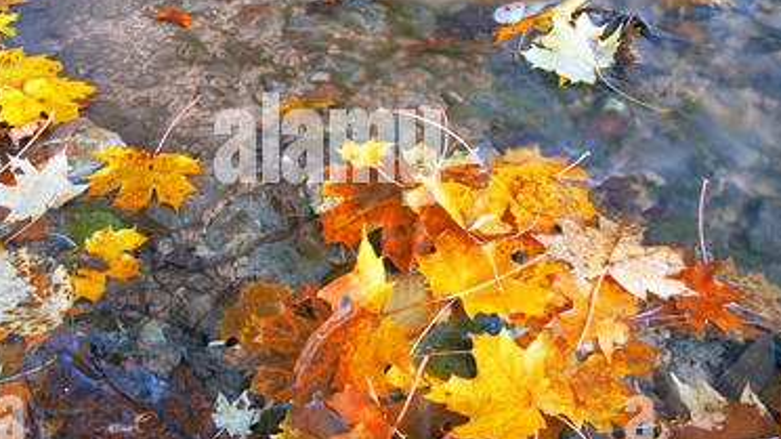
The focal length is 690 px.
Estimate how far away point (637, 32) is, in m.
0.864
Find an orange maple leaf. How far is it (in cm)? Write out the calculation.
Pixel: (143, 177)
Endpoints: (89, 177), (206, 173)
Size in pixels = √((206 - 89)² + (177 - 173)²) = 117 px
Actual size ≈ 11.5 cm
Depth = focal length · actual size / size in pixels = 690 · 11.5 / 117 = 67.8 cm
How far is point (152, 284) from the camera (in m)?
0.591
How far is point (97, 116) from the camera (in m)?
0.748
